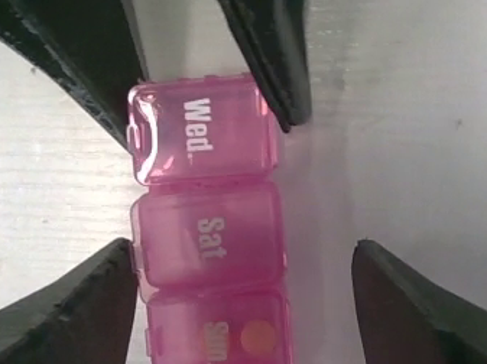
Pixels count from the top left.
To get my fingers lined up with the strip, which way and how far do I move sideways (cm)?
It's 1.0 cm left.

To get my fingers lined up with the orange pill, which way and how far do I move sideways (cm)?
It's 0.3 cm right.

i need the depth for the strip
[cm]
Estimated at 15.3 cm.

